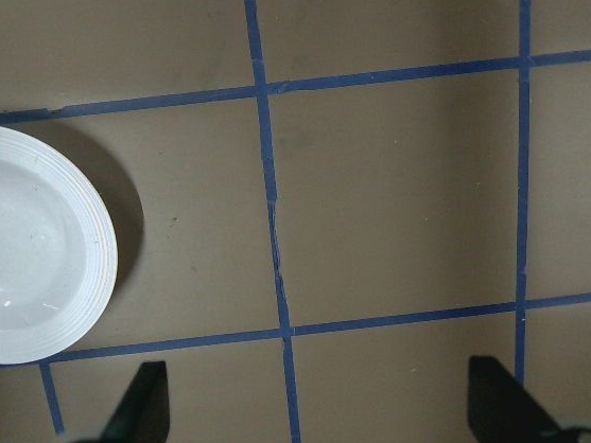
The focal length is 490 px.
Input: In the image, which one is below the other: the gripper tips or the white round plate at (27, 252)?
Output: the gripper tips
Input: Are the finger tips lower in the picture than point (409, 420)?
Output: no
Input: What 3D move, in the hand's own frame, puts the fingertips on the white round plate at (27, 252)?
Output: 9.7 in to the left, 1.0 in down, 11.6 in forward
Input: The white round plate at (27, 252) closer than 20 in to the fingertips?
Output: yes
